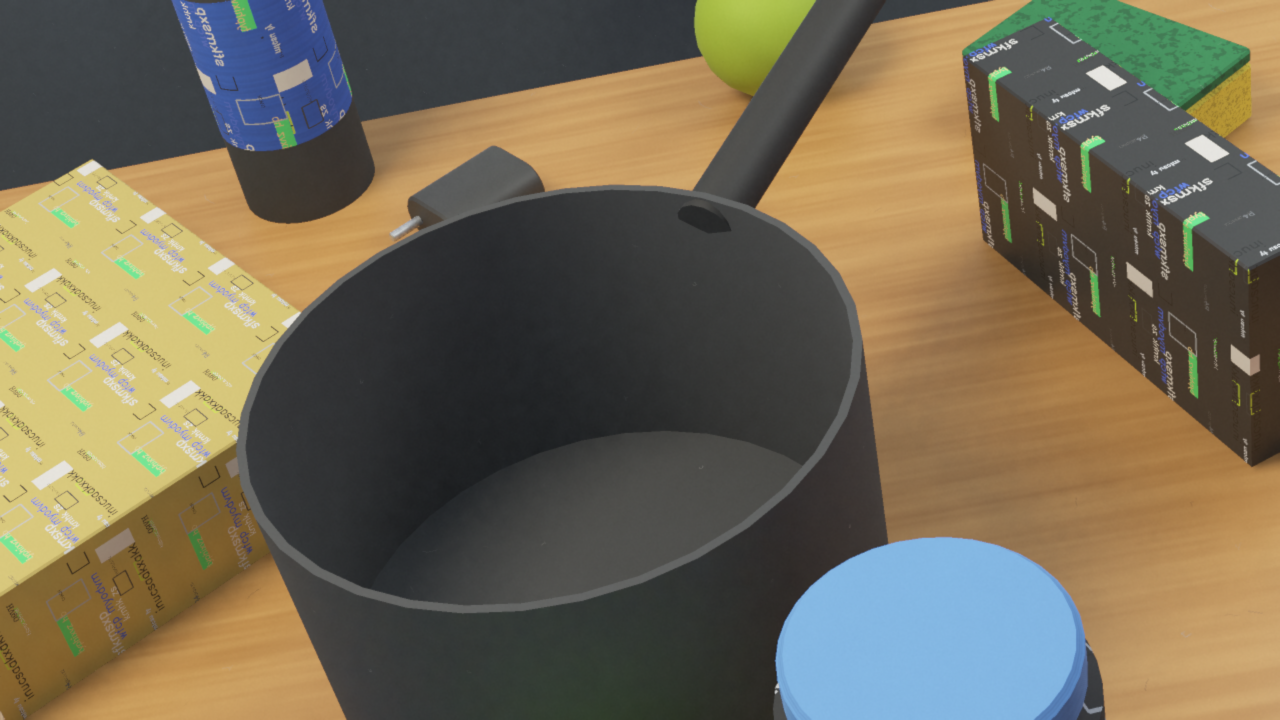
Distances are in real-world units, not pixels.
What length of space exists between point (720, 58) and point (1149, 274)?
0.261 m

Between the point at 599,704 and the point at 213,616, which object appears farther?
the point at 213,616

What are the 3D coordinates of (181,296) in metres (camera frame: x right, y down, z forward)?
(-0.179, -0.025, 0.893)

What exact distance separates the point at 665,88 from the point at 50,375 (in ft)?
1.044

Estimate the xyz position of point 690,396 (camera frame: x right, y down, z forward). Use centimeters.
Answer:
(1.9, 1.3, 84.2)

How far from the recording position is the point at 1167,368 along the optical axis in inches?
32.16

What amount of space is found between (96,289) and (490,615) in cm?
32.9

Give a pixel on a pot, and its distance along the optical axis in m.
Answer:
(577,442), 0.862 m

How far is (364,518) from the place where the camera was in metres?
0.814

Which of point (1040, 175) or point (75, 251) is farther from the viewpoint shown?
point (75, 251)

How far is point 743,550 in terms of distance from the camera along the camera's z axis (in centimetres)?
65.6

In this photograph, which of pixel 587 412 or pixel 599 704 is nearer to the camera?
pixel 599 704

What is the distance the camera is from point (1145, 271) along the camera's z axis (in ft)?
2.624

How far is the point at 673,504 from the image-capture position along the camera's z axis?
0.827m

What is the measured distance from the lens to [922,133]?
0.977m

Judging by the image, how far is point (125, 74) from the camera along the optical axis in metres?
2.842

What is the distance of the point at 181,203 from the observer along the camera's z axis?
1043 millimetres

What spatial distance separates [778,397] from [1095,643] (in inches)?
5.69
